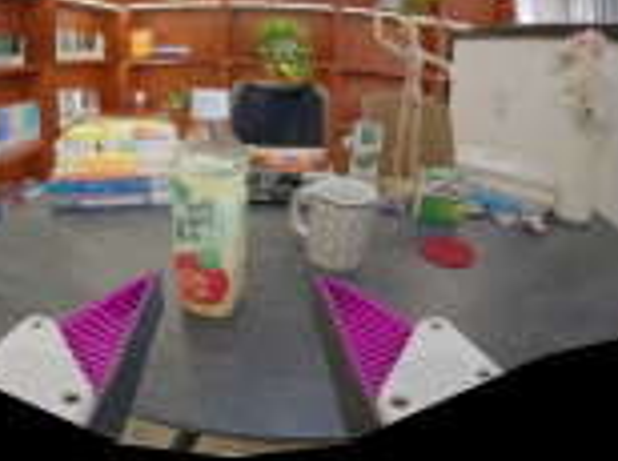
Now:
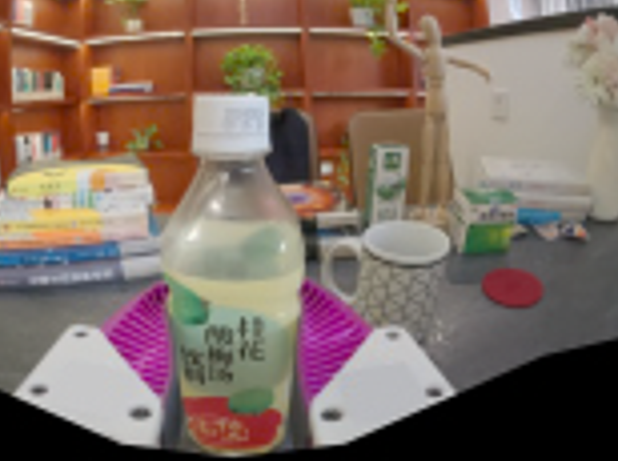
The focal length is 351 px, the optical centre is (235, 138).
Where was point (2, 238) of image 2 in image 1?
[61, 171]
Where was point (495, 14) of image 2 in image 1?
[522, 10]
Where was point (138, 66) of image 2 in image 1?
[177, 31]
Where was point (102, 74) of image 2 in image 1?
[142, 37]
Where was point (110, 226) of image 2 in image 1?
[145, 166]
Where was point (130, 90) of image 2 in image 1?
[168, 54]
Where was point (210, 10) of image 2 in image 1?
out of view
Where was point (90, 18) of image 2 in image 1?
out of view
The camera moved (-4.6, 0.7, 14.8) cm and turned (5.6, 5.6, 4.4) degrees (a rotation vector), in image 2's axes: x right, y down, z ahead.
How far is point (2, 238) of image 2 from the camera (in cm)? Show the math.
In image 1: (61, 171)
Lens distortion: too large to triangulate
Depth by eye ≈ 35.1 cm
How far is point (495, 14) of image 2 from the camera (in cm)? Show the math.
In image 1: (522, 10)
Lens distortion: too large to triangulate
Depth by eye ≈ 215.2 cm
